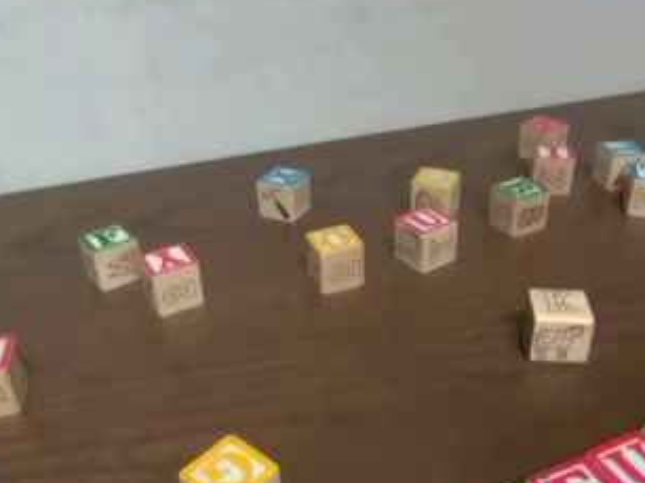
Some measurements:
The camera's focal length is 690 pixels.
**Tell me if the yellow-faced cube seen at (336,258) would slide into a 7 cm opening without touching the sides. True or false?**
true

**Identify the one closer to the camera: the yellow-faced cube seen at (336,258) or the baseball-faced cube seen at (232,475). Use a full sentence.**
Comparing how far the yellow-faced cube seen at (336,258) and the baseball-faced cube seen at (232,475) are from the camera, the nearer is the baseball-faced cube.

